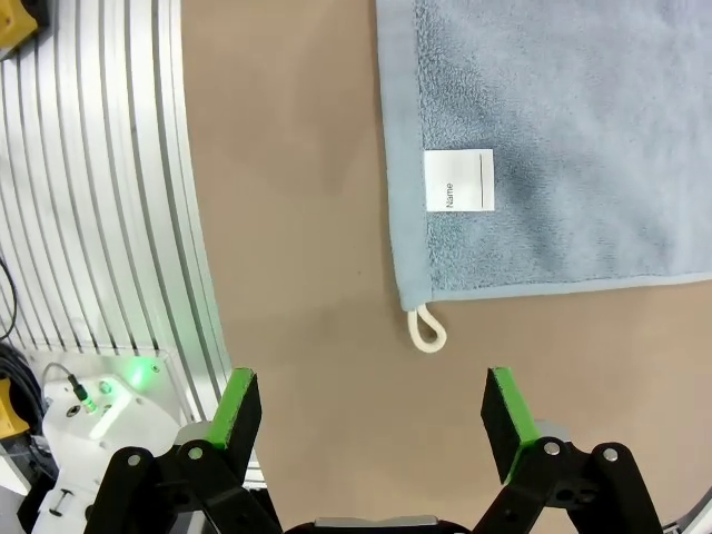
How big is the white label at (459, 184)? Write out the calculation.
True size ≈ 3.1 cm
Edge pixels: (458, 150), (460, 212)
Apparent size = √((460 − 458)² + (212 − 150)²) = 62 px
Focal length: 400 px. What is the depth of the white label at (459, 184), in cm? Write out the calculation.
Distance from the camera = focal length × true size ÷ apparent size = 400 × 3.1 ÷ 62 = 20.0 cm
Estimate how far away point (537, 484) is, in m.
0.079
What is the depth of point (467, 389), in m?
0.250
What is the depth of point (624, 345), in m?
0.239
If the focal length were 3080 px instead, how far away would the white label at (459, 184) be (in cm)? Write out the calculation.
Distance from the camera = focal length × true size ÷ apparent size = 3080 × 3.1 ÷ 62 = 154.0 cm
